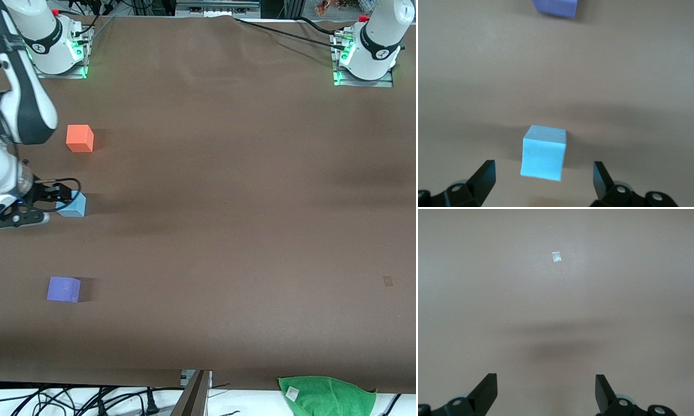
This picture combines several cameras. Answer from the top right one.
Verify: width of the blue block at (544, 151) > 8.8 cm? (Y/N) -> N.
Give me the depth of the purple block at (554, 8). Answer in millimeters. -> 226 mm.
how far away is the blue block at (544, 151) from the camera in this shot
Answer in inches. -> 9.0 in.
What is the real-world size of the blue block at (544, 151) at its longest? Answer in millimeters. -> 82 mm.
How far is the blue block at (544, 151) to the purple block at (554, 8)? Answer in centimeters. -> 19.7 cm.
